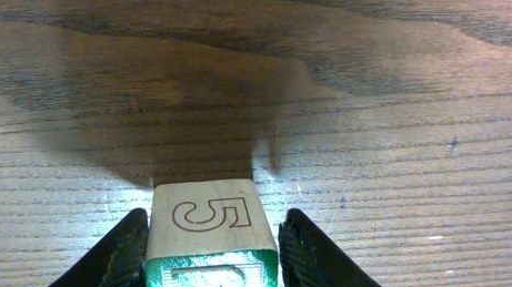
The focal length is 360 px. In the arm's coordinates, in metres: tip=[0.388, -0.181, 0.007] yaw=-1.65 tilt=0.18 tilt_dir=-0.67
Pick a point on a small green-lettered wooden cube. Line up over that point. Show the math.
Small green-lettered wooden cube: pixel (211, 253)
Where the gripper would land: (208, 229)
Gap right in the image ≈ 0.000 m
Gap up in the image ≈ 0.005 m (as if seen from straight overhead; perspective puts the point's pixel below the landing spot)
Image right, in the arm's axes = (cos(yaw), sin(yaw)) = (cos(-1.65), sin(-1.65)) = (-0.079, -0.997)
Image up, in the arm's axes = (-sin(yaw), cos(yaw)) = (0.997, -0.079)
Move = gap right · image right + gap up · image up = 0.000 · (-0.079, -0.997) + 0.005 · (0.997, -0.079) = (0.005, 0.000) m
New position = tip + move = (0.388, -0.181) + (0.005, 0.000) = (0.393, -0.181) m
Distance to move = √(0.005² + 0.000²) = 0.005 m
Already lined up (within 0.02 m)? 0.005 < 0.02, so yes
